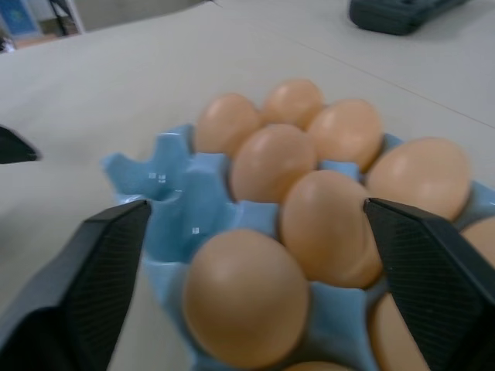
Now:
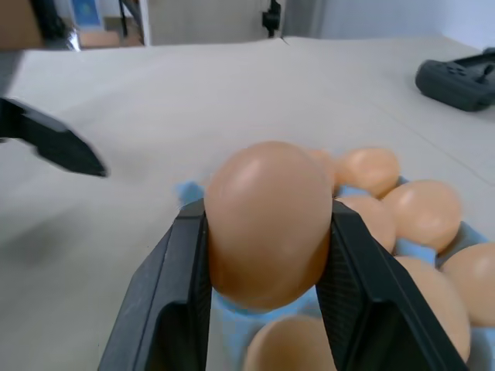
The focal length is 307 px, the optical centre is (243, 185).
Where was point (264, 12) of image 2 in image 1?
out of view
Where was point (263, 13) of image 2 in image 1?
out of view
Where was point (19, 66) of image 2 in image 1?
out of view
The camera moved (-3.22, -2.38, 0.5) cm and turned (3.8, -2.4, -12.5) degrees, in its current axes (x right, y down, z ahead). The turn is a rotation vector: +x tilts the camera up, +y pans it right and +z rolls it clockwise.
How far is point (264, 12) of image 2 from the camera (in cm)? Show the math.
In image 1: out of view, so can't triangulate
Depth by eye ≈ 87.9 cm
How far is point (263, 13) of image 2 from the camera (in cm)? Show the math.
In image 1: out of view, so can't triangulate
Depth by eye ≈ 88.2 cm
